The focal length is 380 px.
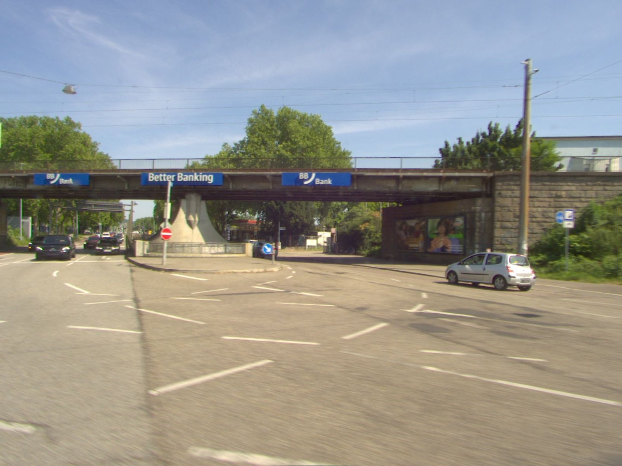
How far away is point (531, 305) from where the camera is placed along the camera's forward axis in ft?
33.9

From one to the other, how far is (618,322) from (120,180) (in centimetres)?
3278

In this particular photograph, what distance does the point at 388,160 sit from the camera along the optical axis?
2693 centimetres

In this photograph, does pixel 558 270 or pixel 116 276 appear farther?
pixel 558 270

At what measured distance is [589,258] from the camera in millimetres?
21273

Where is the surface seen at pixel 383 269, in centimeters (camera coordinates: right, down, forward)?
(479, 230, 2512)

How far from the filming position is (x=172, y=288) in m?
11.7

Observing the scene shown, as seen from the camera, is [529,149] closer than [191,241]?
Yes

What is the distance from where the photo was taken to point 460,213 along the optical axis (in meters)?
27.4

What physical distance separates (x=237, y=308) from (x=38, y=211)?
68375mm

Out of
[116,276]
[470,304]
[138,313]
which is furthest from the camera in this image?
[116,276]

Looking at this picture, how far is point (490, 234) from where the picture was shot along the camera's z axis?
2600 centimetres

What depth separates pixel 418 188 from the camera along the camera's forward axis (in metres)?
27.6

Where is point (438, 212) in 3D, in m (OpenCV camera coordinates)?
(9.82, -1.54, 29.36)

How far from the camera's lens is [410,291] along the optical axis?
12.7 m

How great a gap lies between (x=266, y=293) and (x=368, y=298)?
288 centimetres

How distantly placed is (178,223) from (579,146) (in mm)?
49399

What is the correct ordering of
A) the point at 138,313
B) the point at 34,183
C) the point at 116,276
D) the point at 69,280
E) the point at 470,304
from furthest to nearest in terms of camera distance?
the point at 34,183 > the point at 116,276 > the point at 69,280 > the point at 470,304 > the point at 138,313

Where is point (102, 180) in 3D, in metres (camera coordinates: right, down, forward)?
(-17.29, -4.16, 31.77)

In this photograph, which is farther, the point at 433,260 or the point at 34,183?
the point at 34,183

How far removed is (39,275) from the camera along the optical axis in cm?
1500

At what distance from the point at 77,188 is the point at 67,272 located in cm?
2390

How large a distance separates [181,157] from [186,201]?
325cm
